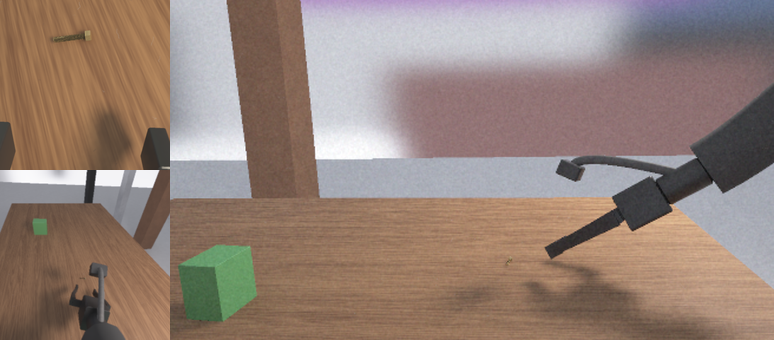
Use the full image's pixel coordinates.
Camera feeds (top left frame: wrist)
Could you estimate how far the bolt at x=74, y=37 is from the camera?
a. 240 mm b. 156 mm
b. 156 mm
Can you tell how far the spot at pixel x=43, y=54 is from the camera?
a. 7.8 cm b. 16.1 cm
b. 16.1 cm
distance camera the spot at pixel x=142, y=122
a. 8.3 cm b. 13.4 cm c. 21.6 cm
b. 13.4 cm
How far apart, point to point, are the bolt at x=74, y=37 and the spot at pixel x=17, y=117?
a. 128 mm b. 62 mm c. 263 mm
b. 62 mm
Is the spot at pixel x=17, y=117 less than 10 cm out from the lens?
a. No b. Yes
a. No
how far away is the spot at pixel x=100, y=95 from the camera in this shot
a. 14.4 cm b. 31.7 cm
a. 14.4 cm
